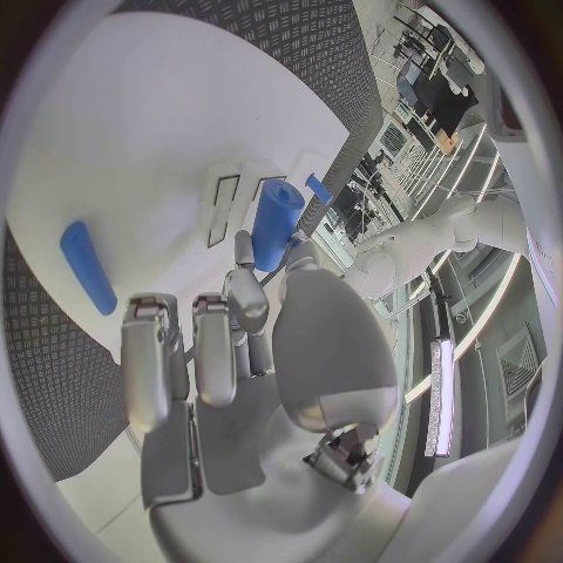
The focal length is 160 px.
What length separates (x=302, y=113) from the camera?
11.2 centimetres

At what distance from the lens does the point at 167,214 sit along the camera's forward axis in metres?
0.084

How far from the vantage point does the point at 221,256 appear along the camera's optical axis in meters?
0.177

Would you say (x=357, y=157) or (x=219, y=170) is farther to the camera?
(x=357, y=157)

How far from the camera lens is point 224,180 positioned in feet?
0.294

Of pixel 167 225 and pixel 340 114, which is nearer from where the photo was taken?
pixel 167 225

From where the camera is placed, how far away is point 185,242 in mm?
115

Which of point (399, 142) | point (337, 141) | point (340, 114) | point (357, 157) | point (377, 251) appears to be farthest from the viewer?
point (399, 142)

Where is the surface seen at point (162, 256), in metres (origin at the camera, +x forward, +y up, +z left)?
(0.102, 0.015, 0.086)

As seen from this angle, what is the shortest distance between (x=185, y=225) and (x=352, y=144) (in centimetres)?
37.7

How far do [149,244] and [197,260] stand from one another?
0.198 feet

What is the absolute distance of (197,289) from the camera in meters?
0.182

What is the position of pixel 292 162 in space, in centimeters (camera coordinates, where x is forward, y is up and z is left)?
(15.9, 10.7, -1.9)

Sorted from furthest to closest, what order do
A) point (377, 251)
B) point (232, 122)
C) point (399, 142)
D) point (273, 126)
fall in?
point (399, 142), point (377, 251), point (273, 126), point (232, 122)

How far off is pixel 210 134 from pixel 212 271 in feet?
0.441

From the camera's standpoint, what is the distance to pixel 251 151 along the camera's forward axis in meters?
0.106

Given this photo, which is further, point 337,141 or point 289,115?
point 337,141

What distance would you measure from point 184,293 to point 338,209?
1648 millimetres

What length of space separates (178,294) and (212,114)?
0.145 metres

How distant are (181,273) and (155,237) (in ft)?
0.175

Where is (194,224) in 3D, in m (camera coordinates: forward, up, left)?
(0.110, 0.035, 0.063)

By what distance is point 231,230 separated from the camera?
5.90 inches

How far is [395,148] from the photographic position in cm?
161.0
